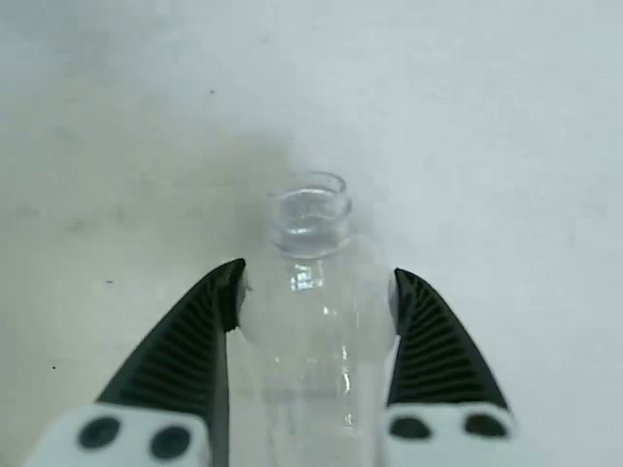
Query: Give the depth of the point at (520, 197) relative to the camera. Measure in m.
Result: 0.132 m.
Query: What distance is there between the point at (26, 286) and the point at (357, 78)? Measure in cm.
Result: 13.6 cm.
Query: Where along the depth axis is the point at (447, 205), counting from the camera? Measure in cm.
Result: 13.4 cm.
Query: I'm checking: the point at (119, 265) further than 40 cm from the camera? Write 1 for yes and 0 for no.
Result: 0
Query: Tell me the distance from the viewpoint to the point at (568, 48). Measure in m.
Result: 0.115 m.
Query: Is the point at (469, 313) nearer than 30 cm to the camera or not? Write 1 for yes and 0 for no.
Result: 1
